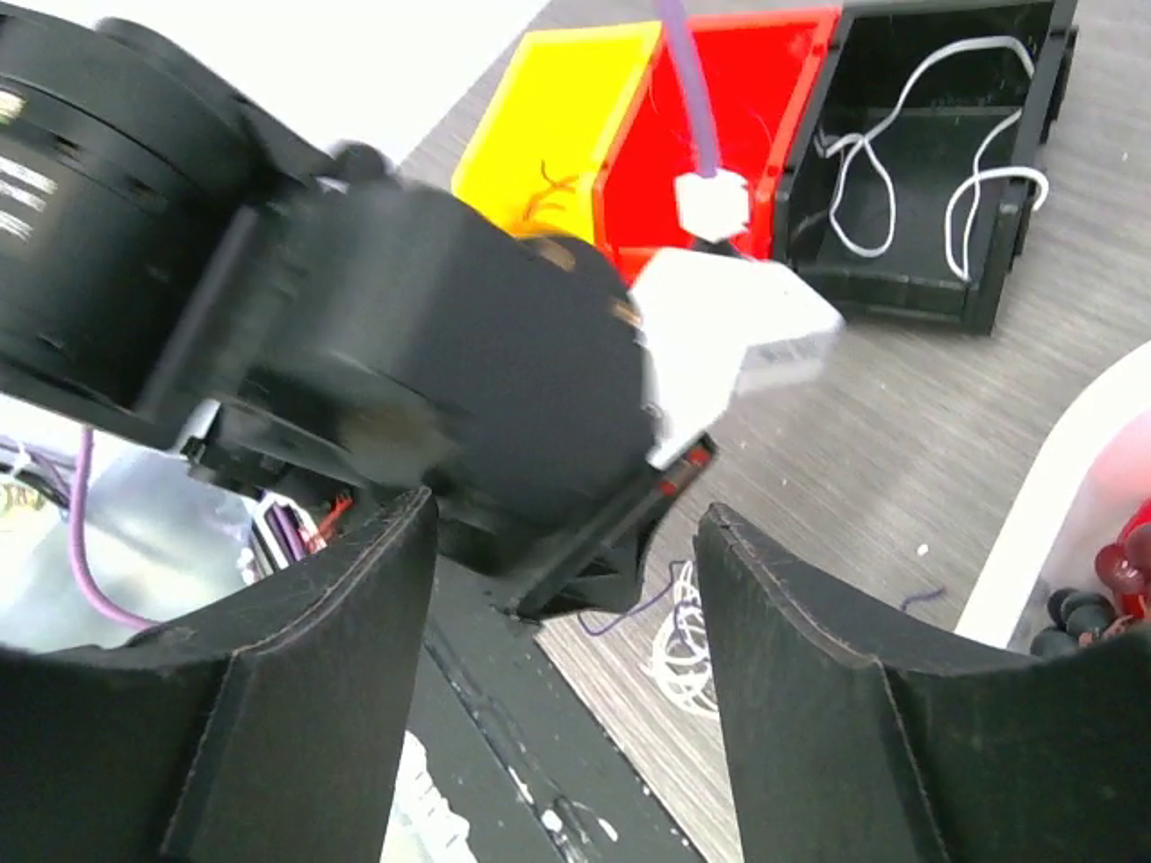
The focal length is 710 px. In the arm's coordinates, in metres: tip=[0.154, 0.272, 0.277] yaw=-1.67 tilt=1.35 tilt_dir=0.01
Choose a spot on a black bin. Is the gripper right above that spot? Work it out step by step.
Black bin: at (885, 40)
Going straight down, the gripper lands at: (564, 515)
Offset right in the picture ≈ 0.110 m
Offset up in the picture ≈ 0.342 m
Picture right, in the arm's axes = (cos(yaw), sin(yaw)) = (cos(-1.67), sin(-1.67)) = (-0.099, -0.995)
Picture up, in the arm's axes = (-sin(yaw), cos(yaw)) = (0.995, -0.099)
Move = offset right × picture right + offset up × picture up = 0.110 × (-0.099, -0.995) + 0.342 × (0.995, -0.099) = (0.329, -0.143) m
New position = tip + move = (0.154, 0.272) + (0.329, -0.143) = (0.483, 0.129) m
Distance to move = √(0.329² + (-0.143)²) = 0.359 m
Lined up (within 0.02 m)? 0.359 ≥ 0.02, so no
